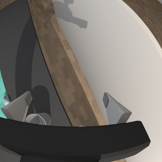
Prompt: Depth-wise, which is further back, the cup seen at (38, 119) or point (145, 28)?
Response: The cup seen at (38, 119).

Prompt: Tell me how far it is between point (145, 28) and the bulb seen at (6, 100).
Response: 22.3 inches.

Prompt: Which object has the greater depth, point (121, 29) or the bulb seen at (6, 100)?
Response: The bulb seen at (6, 100).

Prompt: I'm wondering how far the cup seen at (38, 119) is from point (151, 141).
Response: 18.6 inches.

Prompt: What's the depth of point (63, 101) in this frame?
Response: 39.5 inches.

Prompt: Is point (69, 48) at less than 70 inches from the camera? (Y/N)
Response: Y.

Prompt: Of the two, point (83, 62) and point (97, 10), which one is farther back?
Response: Point (83, 62).

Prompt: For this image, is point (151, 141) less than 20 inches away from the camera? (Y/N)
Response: Y.

